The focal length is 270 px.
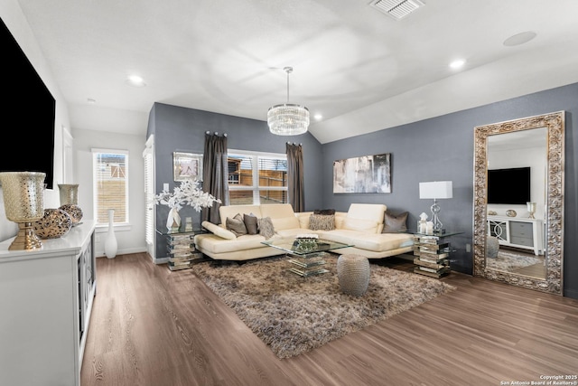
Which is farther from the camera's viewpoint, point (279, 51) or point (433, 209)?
point (433, 209)

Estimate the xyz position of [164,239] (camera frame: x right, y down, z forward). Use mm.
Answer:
(-2194, 814, 4805)

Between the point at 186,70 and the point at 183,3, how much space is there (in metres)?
1.33

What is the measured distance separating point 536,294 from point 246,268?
381 centimetres

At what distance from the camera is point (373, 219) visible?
17.1 feet

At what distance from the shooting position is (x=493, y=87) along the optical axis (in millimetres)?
3670

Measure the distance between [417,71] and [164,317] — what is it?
13.6 feet

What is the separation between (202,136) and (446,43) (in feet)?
13.3

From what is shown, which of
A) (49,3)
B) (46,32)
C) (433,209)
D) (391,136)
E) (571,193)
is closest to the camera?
(49,3)

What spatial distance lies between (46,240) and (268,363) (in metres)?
1.78

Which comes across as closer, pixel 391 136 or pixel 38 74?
pixel 38 74

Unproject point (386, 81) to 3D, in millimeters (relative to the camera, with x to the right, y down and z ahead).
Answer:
(1402, -1590, 3893)

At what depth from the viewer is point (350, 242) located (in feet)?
15.3

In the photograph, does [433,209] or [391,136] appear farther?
[391,136]

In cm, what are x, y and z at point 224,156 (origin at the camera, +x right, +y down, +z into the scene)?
(-127, -71, 534)

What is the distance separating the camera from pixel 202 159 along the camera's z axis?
5.16 metres

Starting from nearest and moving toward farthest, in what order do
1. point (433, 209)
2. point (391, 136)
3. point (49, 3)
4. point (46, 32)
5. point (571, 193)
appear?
point (49, 3)
point (46, 32)
point (571, 193)
point (433, 209)
point (391, 136)

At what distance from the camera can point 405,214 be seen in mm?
4934

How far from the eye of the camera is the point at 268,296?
3.12 meters

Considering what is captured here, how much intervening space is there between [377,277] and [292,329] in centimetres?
188

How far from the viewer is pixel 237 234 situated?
475cm

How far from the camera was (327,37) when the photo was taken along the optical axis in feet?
9.02

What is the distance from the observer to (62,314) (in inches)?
61.5
